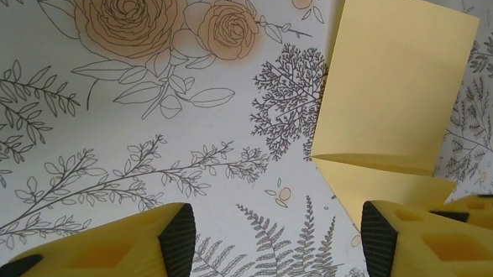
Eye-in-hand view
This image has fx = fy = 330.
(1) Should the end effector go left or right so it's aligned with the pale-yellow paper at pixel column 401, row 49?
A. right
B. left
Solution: A. right
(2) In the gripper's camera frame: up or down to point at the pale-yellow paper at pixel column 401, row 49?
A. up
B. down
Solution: A. up
